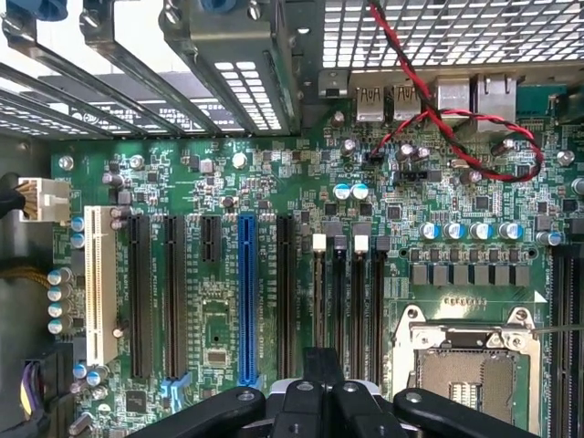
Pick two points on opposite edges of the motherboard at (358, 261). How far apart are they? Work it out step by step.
Physical size ≈ 27.5 cm
Endpoints: (54, 263), (552, 260)
Size in the image = √((552 − 54)² + (263 − 260)²) = 498 px
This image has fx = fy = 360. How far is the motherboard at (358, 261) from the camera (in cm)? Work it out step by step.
Distance = focal length × physical size ÷ size in the image = 360 × 27.5 ÷ 498 = 19.9 cm
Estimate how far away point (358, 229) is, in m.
0.19
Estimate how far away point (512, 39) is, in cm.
13.0
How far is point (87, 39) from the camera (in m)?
0.09
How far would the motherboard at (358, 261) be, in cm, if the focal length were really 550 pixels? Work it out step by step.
Distance = focal length × physical size ÷ size in the image = 550 × 27.5 ÷ 498 = 30.4 cm
